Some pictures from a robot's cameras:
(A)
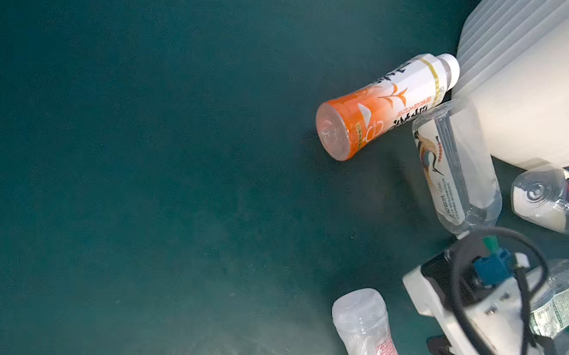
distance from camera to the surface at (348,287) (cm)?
31.0

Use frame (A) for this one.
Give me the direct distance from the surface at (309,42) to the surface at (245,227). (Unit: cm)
22.2

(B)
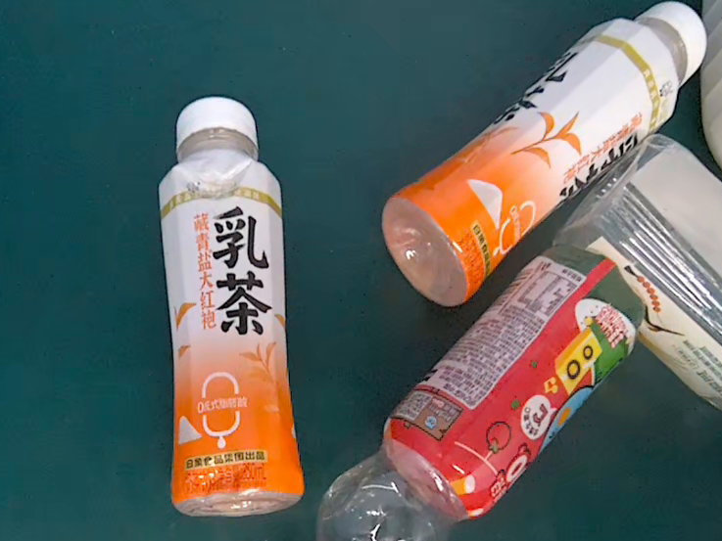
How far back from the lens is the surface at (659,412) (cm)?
36.1

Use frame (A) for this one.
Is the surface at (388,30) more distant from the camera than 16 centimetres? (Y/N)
Y

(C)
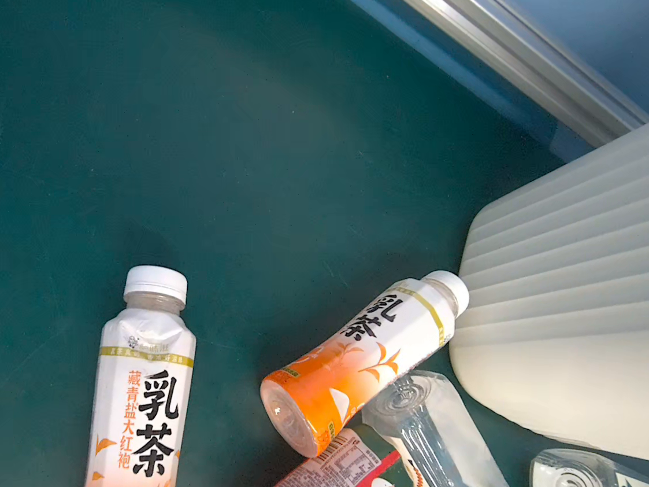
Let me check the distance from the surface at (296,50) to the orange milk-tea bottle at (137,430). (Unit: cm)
33.1

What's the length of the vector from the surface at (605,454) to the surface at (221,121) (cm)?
50.1

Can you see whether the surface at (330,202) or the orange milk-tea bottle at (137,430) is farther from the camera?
surface at (330,202)

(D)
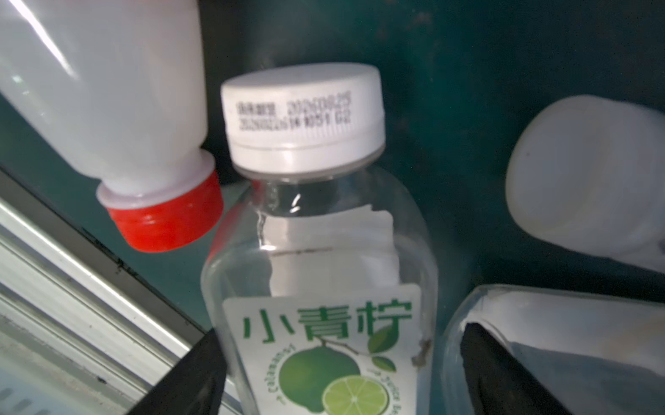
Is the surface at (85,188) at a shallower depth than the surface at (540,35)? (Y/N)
N

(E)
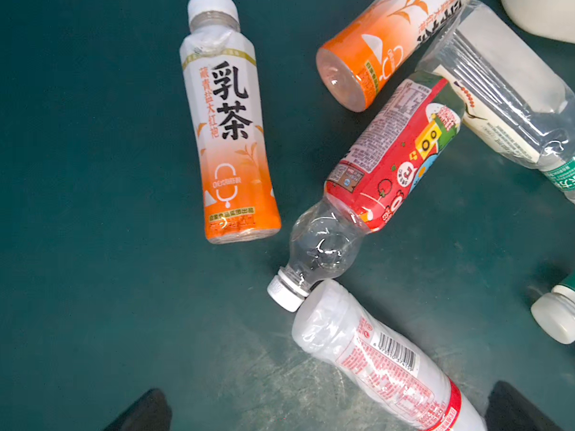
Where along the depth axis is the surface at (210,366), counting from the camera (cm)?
29.5

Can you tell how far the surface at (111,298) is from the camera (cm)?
29.8

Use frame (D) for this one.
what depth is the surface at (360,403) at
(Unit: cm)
10.0

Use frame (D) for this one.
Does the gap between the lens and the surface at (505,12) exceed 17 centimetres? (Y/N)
N

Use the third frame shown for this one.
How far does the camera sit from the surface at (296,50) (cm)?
38.2

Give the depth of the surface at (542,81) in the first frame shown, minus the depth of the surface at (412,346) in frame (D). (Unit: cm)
19.0

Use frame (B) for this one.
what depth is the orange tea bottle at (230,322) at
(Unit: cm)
28.8

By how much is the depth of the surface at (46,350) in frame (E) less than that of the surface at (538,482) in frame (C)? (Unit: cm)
7.9

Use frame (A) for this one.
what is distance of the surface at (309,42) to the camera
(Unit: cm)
37.5

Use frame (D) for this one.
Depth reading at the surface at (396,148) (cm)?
10.1

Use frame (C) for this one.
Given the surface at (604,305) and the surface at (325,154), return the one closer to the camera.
surface at (604,305)

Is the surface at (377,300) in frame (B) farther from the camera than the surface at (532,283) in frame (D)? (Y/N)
Y

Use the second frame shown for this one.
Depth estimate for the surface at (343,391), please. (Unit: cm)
33.7

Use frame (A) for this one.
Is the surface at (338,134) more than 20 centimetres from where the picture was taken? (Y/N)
Y

